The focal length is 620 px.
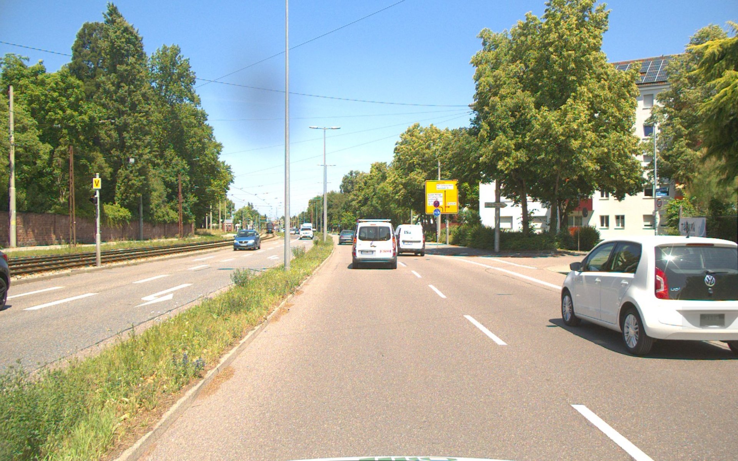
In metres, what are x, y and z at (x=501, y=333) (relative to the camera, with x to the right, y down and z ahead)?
(1.90, 1.52, 9.32)

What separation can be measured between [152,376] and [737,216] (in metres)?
16.5

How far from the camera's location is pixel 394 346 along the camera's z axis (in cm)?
814

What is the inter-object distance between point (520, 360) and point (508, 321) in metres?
3.17

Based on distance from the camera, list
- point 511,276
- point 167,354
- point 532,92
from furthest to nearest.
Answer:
point 532,92, point 511,276, point 167,354

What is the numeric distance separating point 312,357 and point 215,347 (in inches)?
46.9

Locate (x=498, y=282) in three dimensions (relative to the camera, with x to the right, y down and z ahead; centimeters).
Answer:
(354, 154, 1784)

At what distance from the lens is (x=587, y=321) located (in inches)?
381

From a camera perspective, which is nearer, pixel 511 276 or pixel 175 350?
pixel 175 350

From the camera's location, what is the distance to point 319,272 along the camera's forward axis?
2142 cm

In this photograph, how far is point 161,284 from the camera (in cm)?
1707

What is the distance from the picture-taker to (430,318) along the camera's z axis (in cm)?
1089

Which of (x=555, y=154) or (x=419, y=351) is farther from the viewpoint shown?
(x=555, y=154)

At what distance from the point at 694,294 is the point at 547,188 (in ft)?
124

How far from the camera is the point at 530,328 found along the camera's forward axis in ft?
32.6

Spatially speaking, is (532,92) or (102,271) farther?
(532,92)

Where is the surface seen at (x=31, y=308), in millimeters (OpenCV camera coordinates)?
(-6757, 1534, 12197)

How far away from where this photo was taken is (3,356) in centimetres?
748

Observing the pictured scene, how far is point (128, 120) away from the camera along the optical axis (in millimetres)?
63482

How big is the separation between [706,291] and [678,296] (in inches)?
11.4

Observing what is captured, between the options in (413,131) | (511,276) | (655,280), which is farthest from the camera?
(413,131)

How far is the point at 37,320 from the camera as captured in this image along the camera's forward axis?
10583 mm

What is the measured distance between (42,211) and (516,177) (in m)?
34.8
